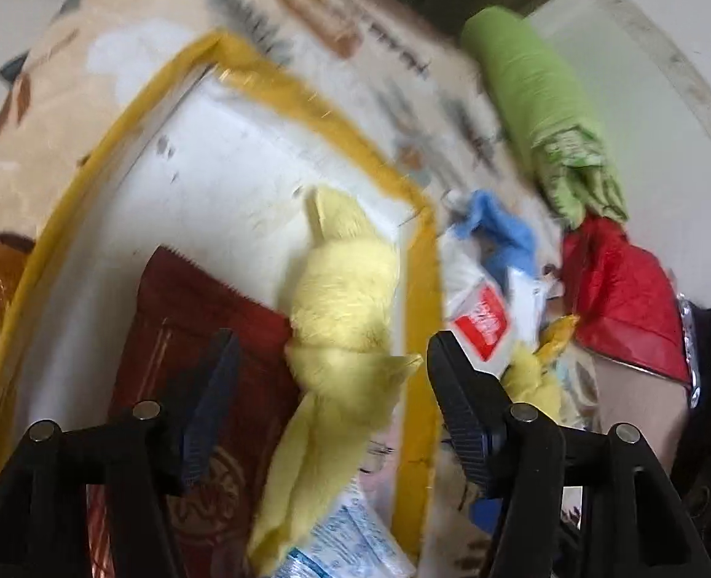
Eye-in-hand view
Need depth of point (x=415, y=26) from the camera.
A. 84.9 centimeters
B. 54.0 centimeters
B.
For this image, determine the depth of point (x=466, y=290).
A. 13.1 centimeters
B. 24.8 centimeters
B.
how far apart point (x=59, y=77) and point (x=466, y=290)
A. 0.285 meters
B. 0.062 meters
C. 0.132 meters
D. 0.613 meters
A.
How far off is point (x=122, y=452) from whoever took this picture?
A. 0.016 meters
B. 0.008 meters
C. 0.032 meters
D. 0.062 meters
D.
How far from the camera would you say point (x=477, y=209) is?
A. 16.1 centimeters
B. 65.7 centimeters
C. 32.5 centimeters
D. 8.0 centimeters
C.
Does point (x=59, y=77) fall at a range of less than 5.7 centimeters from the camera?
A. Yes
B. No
B.
